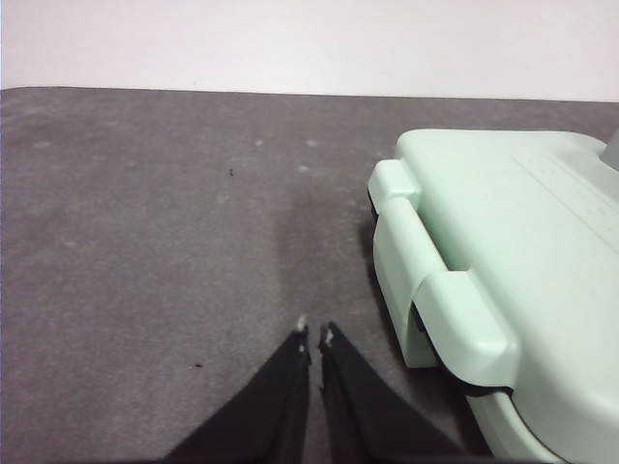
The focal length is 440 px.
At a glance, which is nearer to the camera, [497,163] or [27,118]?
[497,163]

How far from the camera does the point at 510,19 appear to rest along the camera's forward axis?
2.173 ft

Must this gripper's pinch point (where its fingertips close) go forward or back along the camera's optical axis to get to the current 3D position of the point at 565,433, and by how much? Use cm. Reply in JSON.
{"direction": "forward", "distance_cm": 3.2}

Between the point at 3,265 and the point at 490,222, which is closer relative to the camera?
the point at 490,222

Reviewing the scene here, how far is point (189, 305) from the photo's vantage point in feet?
0.943

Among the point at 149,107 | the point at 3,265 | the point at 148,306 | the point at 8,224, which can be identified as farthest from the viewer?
the point at 149,107

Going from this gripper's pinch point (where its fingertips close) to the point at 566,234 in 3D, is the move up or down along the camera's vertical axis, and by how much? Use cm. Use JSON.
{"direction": "up", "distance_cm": 2.9}

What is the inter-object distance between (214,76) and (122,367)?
51.4 cm

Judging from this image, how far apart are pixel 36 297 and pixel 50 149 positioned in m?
0.245

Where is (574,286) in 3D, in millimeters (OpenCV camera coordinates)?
(111, 23, 191)

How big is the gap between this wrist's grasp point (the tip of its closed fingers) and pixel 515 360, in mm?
95

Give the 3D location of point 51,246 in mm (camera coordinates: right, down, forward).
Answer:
(-198, 10, 330)

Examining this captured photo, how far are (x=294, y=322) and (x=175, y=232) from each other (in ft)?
0.448

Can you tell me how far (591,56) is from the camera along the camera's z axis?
0.712 metres

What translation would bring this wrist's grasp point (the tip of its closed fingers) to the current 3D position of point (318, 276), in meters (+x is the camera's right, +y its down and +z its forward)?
(0.000, 0.003, 0.198)

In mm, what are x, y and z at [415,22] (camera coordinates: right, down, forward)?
(145, -309, 648)

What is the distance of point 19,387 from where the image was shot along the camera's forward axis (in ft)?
0.756

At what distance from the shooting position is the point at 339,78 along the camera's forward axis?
2.234ft

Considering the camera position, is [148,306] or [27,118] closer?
[148,306]

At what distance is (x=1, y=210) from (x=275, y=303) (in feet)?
0.827

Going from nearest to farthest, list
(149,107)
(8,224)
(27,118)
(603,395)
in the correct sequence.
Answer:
1. (603,395)
2. (8,224)
3. (27,118)
4. (149,107)

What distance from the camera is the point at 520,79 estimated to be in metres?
0.720

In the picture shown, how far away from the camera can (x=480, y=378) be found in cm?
18.0

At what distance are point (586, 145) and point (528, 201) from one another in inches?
4.76

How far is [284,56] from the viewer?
2.135ft

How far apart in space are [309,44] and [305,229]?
15.27 inches

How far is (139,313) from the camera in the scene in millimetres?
279
